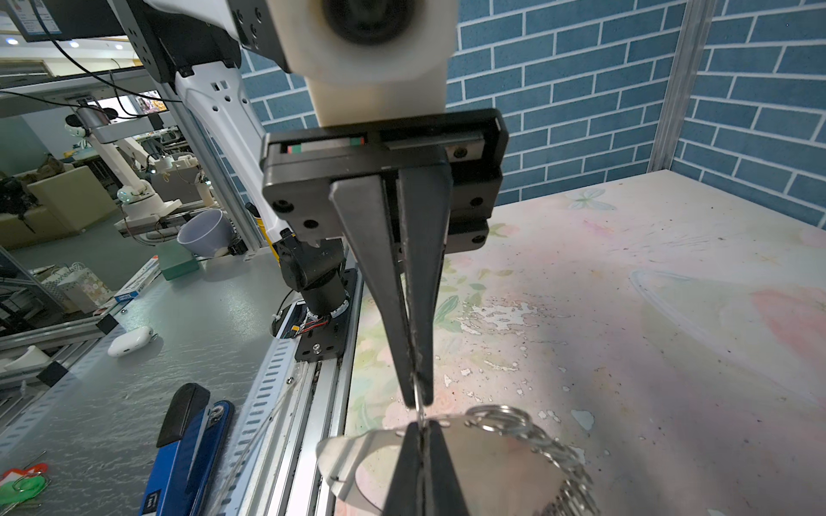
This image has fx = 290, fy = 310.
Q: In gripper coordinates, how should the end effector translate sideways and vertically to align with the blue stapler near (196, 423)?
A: 24.4 centimeters to the left, 19.6 centimeters down
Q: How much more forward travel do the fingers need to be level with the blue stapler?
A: about 14.8 centimeters
